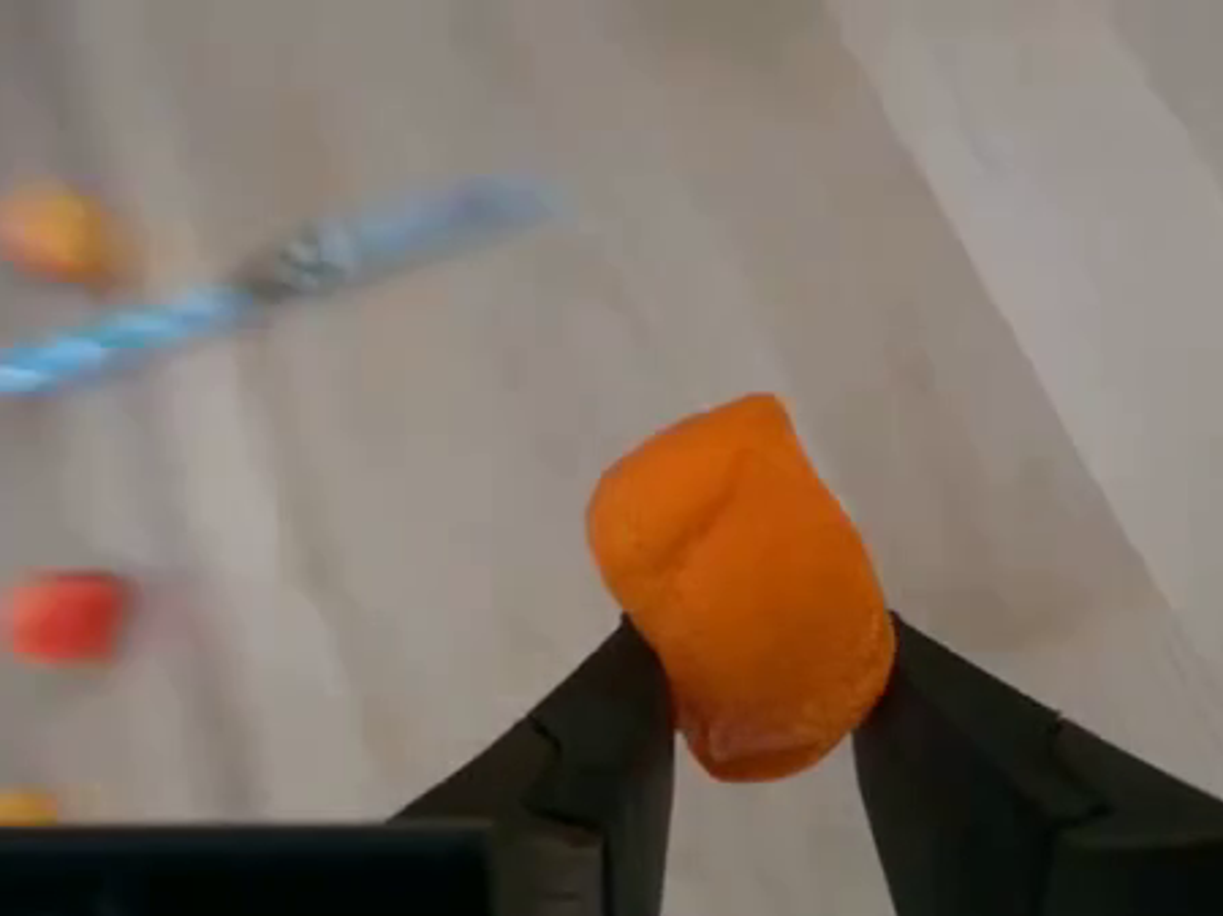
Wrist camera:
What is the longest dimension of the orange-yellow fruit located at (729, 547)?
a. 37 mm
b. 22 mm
a. 37 mm
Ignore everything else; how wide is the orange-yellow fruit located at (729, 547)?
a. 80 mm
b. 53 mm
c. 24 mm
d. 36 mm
c. 24 mm
